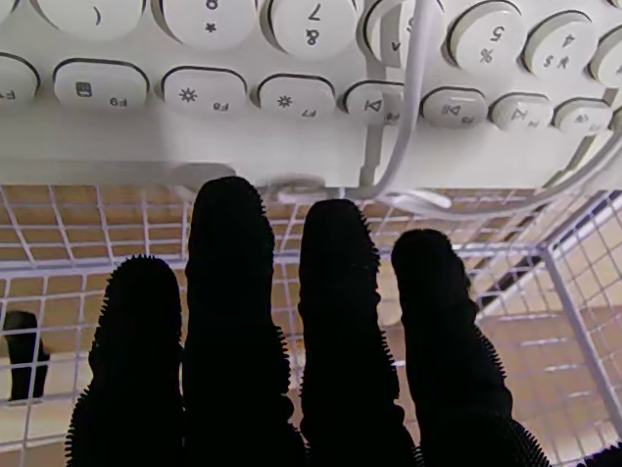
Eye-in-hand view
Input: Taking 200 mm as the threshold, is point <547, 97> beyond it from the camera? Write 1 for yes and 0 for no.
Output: 0
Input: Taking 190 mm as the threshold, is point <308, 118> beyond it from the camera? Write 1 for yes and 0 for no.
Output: 0
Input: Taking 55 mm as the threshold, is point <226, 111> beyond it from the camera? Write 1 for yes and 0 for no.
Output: 1
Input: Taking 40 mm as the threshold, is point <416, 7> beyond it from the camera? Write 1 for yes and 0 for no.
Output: 1
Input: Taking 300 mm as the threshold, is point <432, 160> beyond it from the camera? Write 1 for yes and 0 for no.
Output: 0
